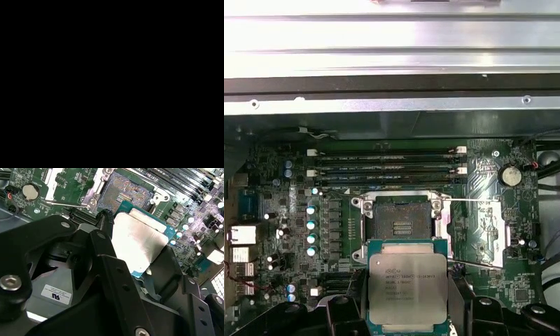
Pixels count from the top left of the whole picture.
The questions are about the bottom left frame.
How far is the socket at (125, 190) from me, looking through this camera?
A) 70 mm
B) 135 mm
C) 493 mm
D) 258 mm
D
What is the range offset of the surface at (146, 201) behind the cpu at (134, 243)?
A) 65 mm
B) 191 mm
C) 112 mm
C
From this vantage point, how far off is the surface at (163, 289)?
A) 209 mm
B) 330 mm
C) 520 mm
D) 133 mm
D
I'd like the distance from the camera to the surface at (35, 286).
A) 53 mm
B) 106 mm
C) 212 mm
C
